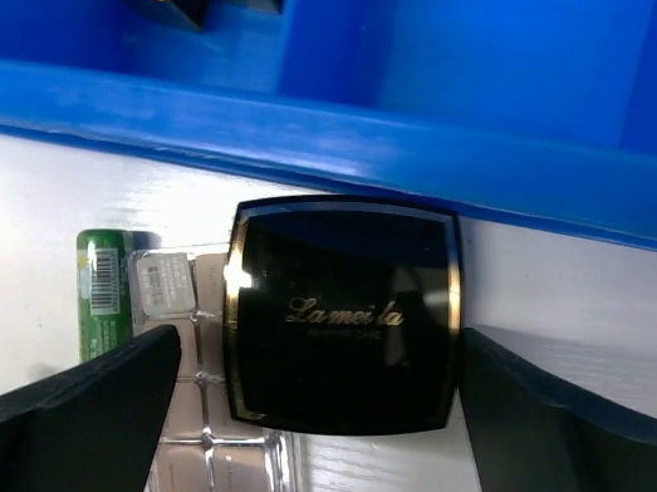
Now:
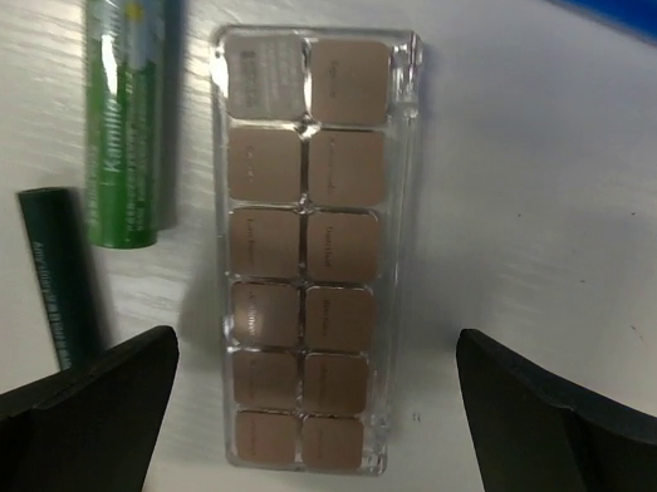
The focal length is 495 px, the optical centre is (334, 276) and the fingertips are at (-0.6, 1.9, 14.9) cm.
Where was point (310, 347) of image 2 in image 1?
out of view
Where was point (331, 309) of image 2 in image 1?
[233, 465]
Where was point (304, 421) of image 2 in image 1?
out of view
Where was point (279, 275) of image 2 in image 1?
[189, 434]
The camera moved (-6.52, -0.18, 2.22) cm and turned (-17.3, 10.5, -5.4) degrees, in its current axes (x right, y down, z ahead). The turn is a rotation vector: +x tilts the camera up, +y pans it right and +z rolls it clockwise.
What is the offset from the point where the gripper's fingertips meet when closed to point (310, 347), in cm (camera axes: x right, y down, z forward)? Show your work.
In image 1: out of view, so can't triangulate
Estimated depth ≈ 14.3 cm
Right of the camera = (x - centre x) * depth / focal length = (310 - 334) * 14.3 / 495 = -0.7 cm
Down from the camera = (y - centre y) * depth / focal length = (347 - 276) * 14.3 / 495 = 2.1 cm
Offset = (right, down, depth) - fingertips = (-0.7, 2.1, 14.3) - (-0.6, 1.9, 14.9) = (-0.1, 0.2, -0.6) cm
Between the fingers? yes
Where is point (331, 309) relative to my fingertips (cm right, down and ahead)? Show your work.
In image 1: (233, 465)
Lens distortion: small
With the camera's turn undone = (233, 465) rotated by (17.3, -10.5, 5.4) degrees = (132, 299)
Disparity in x = 132 - 331 = -199 px
Pixels from centre = 132 - 334 = -202 px
Depth = (focal length * move right - pixels from centre * move ahead) / disparity = (495 * (-6.52) - (-202) * 2.22) / (-199) = (-3227.4 - (-448.44)) / (-199) = -2778.96 / (-199) = 14.0 cm
Right of the camera = (x - centre x) * depth / focal length = (331 - 334) * 14.0 / 495 = -0.1 cm
Down from the camera = (y - centre y) * depth / focal length = (309 - 276) * 14.0 / 495 = 0.9 cm
Offset = (right, down, depth) - fingertips = (-0.1, 0.9, 14.0) - (-0.6, 1.9, 14.9) = (0.5, -1.0, -0.9) cm
Between the fingers? maybe
